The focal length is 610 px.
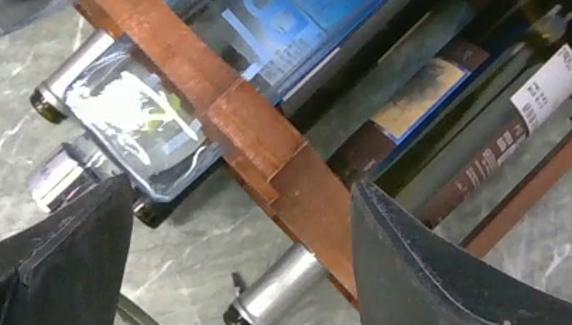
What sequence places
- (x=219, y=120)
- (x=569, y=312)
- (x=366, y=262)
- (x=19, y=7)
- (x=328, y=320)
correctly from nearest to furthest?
1. (x=569, y=312)
2. (x=366, y=262)
3. (x=219, y=120)
4. (x=19, y=7)
5. (x=328, y=320)

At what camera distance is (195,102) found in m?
0.17

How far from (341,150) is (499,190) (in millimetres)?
129

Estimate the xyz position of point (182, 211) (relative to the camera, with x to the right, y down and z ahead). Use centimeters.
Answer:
(-7.1, 3.3, 42.4)

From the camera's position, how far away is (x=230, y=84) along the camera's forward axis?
0.562 feet

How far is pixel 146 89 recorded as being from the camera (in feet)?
0.79

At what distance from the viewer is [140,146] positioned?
0.791 feet

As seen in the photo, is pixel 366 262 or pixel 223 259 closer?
pixel 366 262

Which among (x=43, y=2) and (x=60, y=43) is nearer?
(x=43, y=2)

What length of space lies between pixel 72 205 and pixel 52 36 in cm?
35.8

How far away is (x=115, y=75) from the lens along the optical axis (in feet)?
0.79

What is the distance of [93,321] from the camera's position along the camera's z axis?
0.12 m

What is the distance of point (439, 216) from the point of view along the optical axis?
0.37 m

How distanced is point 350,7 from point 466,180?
15.7 cm

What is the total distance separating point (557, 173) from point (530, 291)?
335mm

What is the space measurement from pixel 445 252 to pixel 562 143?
0.34m

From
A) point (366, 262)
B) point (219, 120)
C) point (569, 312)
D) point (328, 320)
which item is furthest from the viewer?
point (328, 320)

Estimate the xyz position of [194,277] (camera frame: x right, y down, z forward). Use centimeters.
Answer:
(-6.2, 7.7, 41.8)

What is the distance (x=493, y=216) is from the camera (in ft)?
1.29

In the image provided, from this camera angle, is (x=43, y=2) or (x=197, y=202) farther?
(x=197, y=202)

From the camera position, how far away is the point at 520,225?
42.6 centimetres

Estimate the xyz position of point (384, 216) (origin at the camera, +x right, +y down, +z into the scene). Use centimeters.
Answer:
(1.8, 1.0, 11.5)

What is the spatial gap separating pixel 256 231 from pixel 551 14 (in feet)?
0.75
